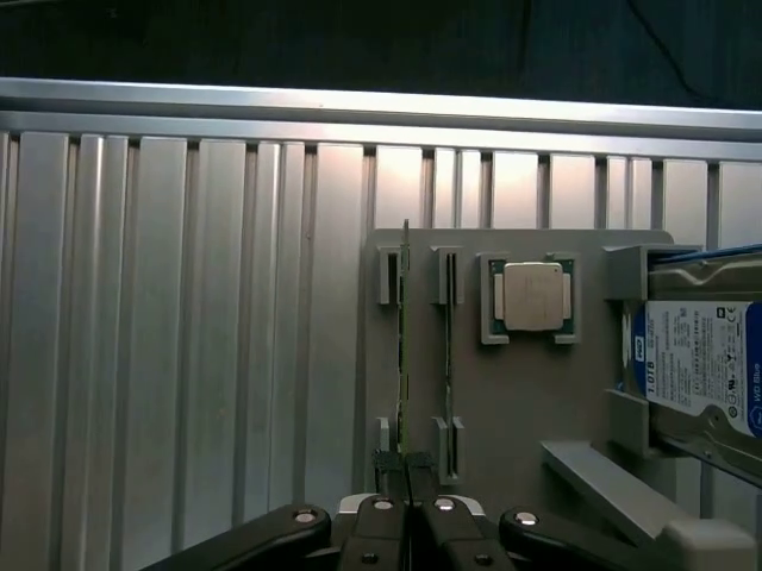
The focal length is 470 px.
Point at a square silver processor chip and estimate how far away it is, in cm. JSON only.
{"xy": [532, 284], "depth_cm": 29.6}
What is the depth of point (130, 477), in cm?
30.8
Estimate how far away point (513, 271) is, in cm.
29.6
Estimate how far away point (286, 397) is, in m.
0.31
